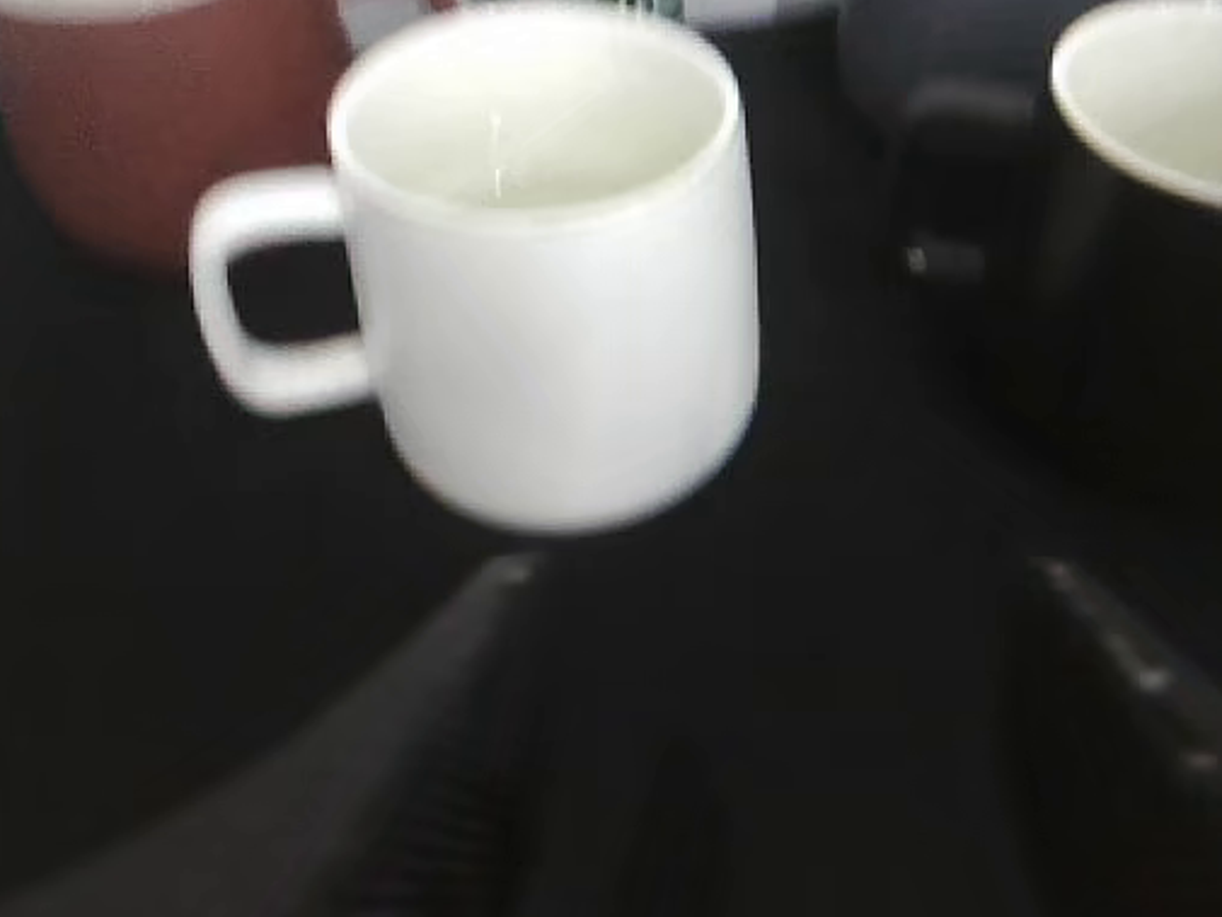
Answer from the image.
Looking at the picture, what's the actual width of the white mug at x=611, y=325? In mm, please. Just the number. 112
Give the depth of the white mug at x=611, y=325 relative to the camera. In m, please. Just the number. 0.223
